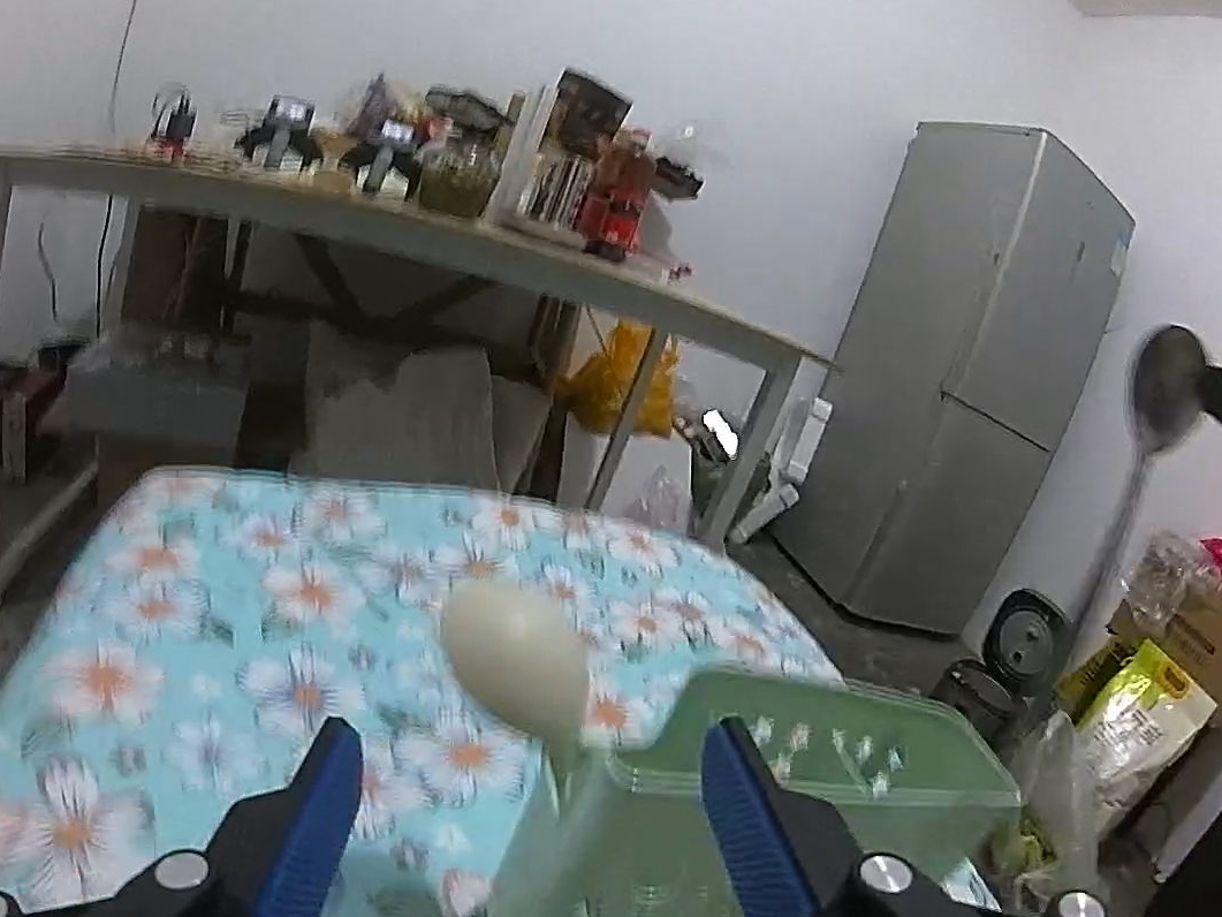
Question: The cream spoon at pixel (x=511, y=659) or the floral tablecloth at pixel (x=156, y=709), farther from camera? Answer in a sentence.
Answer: Given the cream spoon at pixel (x=511, y=659) and the floral tablecloth at pixel (x=156, y=709), the farther one from the lens is the floral tablecloth.

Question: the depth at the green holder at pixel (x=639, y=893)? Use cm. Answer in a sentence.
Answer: From the viewpoint of this photo, the green holder at pixel (x=639, y=893) is 19.1cm away.

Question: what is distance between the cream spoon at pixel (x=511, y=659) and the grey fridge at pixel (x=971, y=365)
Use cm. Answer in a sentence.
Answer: The distance from the cream spoon at pixel (x=511, y=659) to the grey fridge at pixel (x=971, y=365) is 190.5cm.

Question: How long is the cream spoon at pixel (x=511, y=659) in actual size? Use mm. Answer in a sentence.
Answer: Judging from the image, the cream spoon at pixel (x=511, y=659) is about 59mm long.

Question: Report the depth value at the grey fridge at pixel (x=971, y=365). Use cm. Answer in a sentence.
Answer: Seen from the camera, the grey fridge at pixel (x=971, y=365) lies at a depth of 157.4cm.

